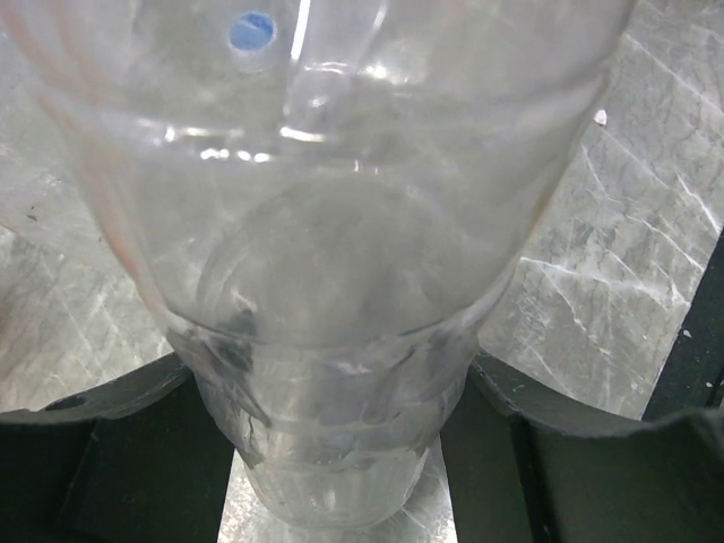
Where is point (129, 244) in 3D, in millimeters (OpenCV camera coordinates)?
(-126, -16, 239)

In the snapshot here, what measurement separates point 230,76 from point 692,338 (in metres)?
0.28

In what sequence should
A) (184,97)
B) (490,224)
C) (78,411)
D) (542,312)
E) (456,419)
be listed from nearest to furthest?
(78,411) < (456,419) < (542,312) < (490,224) < (184,97)

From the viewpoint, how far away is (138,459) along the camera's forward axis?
0.241 ft

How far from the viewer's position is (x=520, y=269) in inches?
8.10

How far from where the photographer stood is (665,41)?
0.23 m

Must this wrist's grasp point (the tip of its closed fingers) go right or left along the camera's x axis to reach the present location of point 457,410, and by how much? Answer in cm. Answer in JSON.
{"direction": "right", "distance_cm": 3.0}

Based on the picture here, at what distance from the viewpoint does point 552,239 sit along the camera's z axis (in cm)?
20.9

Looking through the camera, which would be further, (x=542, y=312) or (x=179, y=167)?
(x=179, y=167)

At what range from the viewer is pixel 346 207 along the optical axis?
0.751ft

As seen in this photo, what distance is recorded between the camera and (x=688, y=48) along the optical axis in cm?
23.2

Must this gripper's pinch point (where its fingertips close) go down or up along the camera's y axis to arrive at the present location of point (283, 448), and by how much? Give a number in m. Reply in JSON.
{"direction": "down", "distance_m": 0.025}

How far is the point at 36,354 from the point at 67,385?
2.3 centimetres

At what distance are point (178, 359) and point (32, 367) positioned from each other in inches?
6.24

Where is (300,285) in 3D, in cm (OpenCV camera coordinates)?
(-2.9, 0.5, 21.2)

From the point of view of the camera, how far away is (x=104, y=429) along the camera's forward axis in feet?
0.21

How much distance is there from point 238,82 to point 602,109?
0.20 m

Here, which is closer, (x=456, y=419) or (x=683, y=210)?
(x=456, y=419)

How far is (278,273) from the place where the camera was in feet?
0.70

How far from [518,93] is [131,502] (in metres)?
0.25

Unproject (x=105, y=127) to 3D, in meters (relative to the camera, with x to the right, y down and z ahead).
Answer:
(-0.147, -0.085, 0.254)

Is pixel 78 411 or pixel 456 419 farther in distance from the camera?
pixel 456 419

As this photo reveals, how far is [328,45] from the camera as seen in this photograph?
0.26m

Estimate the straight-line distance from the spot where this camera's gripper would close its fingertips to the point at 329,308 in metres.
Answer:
0.06

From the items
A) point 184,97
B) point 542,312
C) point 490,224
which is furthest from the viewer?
point 184,97

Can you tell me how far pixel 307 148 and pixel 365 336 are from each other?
0.11m

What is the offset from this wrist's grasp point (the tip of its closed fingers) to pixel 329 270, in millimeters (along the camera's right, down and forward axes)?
(-9, -19, 64)
